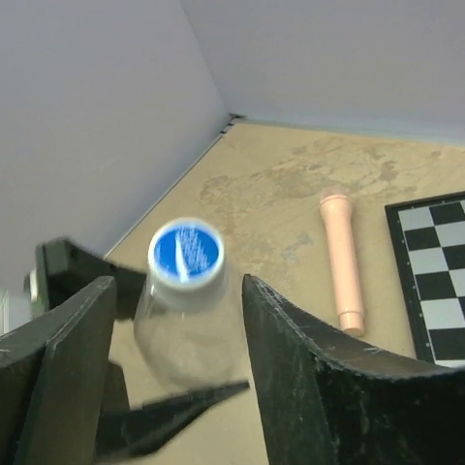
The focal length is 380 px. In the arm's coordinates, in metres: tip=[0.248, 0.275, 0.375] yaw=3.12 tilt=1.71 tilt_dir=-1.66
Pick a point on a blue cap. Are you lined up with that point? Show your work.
Blue cap: at (186, 252)
Spot straight below the gripper: (177, 284)
Offset right in the picture ≈ 0.010 m
Offset up in the picture ≈ 0.004 m
Picture right, in the arm's axes = (cos(yaw), sin(yaw)) = (cos(3.12), sin(3.12)) = (-1.000, 0.022)
Picture up, in the arm's axes = (-sin(yaw), cos(yaw)) = (-0.022, -1.000)
Move = offset right × picture right + offset up × picture up = 0.010 × (-1.000, 0.022) + 0.004 × (-0.022, -1.000) = (-0.010, -0.004) m
Target = tip + move = (0.248, 0.275) + (-0.010, -0.004) = (0.238, 0.271) m
Distance to move = √((-0.010)² + (-0.004)²) = 0.011 m
Lined up (within 0.02 m)? 0.011 < 0.02, so yes
